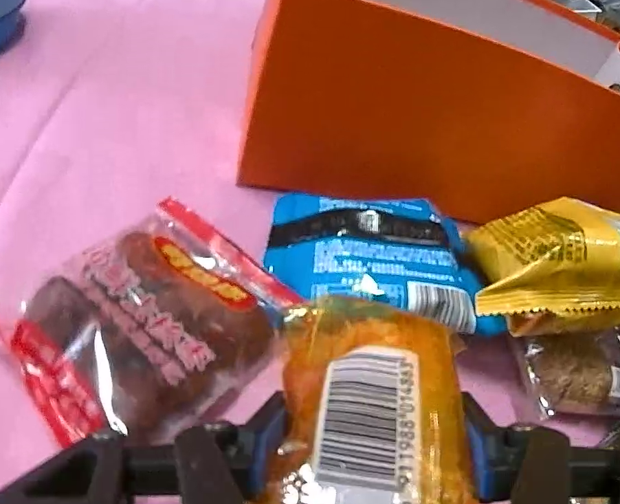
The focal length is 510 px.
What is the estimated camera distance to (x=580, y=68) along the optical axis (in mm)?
365

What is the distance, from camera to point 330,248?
204 millimetres

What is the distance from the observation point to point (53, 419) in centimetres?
12.7

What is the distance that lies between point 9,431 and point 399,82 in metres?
0.198

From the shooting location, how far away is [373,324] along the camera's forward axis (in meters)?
0.142

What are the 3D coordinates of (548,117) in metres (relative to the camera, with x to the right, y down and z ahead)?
(0.109, -0.065, 0.215)

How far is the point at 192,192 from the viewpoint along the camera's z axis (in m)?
0.235

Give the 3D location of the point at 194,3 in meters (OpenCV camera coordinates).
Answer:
(-0.102, -0.208, 0.389)

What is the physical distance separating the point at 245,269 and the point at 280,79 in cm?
7.9

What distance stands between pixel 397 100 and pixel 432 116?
0.71 inches

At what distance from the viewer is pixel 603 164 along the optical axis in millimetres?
236

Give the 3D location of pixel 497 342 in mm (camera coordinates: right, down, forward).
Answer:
(83, 40, 215)

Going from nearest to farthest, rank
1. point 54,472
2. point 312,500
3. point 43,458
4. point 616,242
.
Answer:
point 54,472, point 312,500, point 43,458, point 616,242

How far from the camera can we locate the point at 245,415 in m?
0.168

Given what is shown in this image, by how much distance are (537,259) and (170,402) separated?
0.428ft

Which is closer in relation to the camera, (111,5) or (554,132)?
(554,132)

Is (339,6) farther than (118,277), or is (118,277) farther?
(339,6)

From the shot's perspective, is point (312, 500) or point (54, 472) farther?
point (312, 500)

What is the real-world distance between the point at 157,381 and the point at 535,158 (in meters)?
0.200

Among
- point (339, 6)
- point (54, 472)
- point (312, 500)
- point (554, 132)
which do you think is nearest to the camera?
point (54, 472)

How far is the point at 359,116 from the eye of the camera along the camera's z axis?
218 millimetres

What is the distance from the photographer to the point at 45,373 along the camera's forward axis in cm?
13.1
